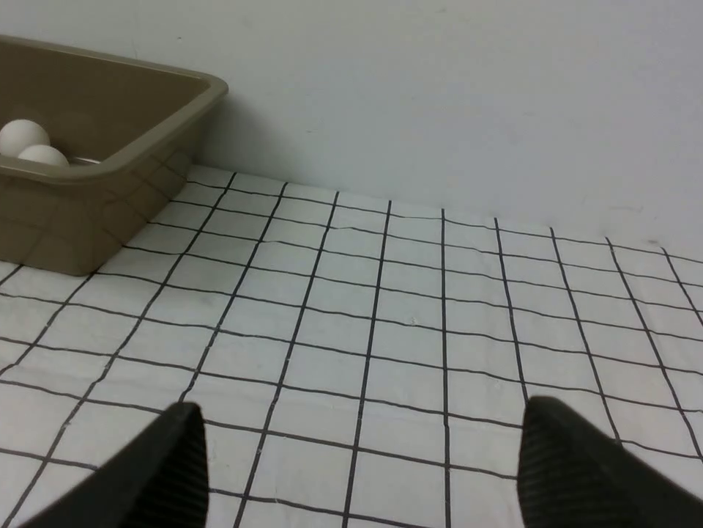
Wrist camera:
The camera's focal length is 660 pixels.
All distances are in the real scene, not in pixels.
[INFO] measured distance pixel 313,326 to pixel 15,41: 0.37 m
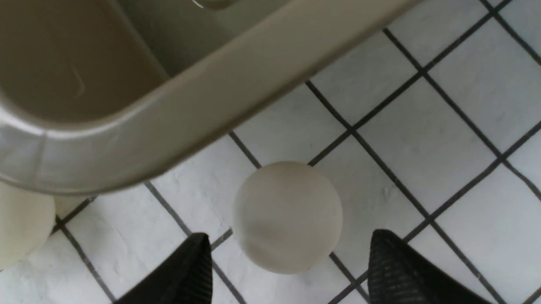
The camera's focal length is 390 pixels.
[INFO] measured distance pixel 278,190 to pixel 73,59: 0.09 m
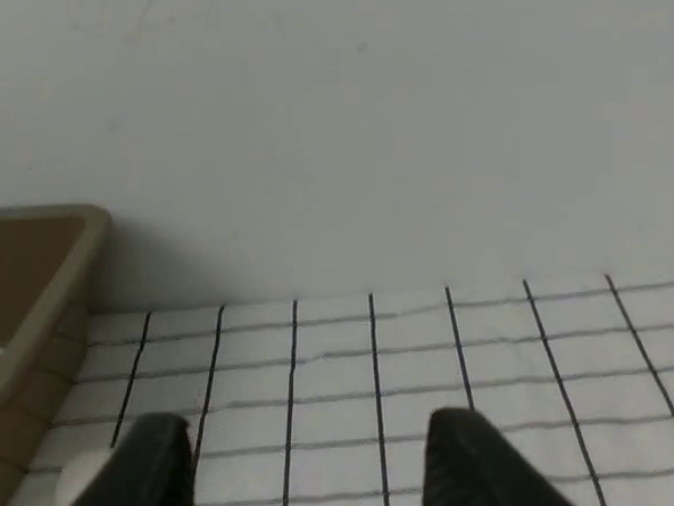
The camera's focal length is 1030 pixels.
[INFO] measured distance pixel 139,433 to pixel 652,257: 0.57 m
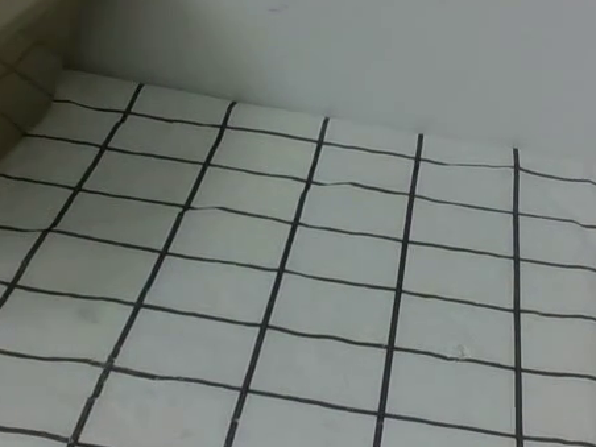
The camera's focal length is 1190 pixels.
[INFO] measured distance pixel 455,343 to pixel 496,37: 0.19 m
